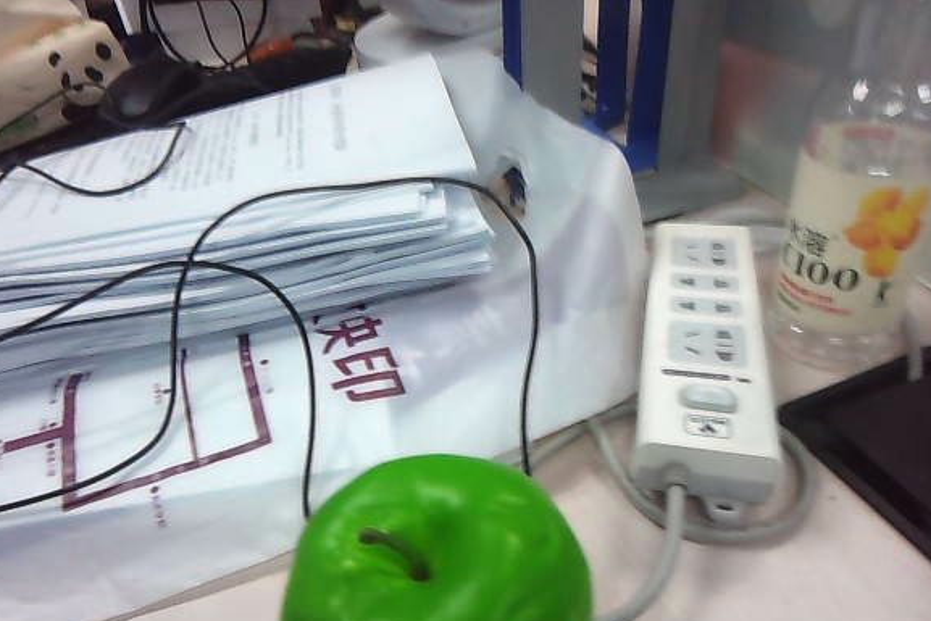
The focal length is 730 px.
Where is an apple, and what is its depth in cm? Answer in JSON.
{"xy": [436, 618], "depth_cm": 16.0}
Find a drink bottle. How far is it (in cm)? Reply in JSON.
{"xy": [859, 241], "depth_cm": 33.8}
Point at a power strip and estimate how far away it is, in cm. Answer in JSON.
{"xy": [709, 362], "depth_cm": 33.7}
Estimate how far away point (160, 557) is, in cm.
32.2
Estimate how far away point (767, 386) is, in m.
0.323
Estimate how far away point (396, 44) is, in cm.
68.3
